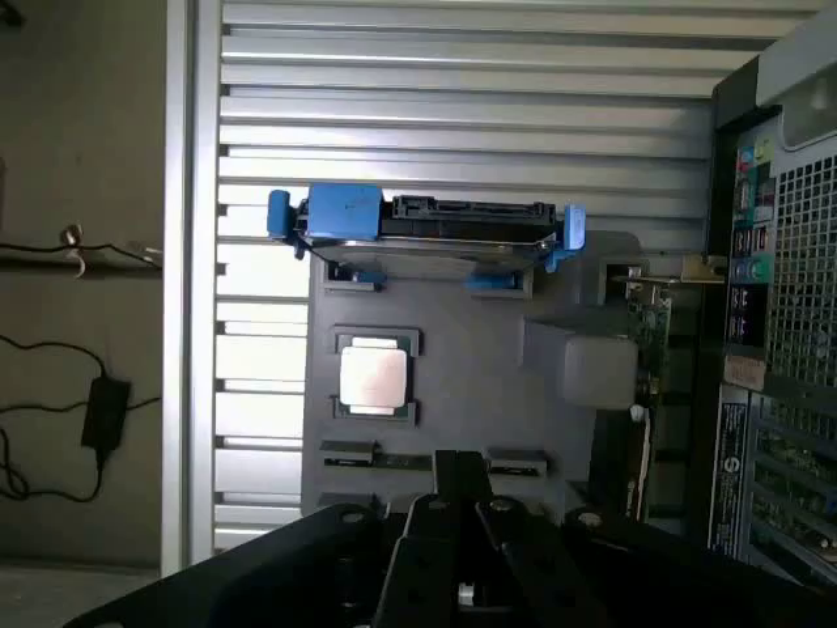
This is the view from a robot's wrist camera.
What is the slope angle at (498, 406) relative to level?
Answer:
~1°
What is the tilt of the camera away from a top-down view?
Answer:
~2°
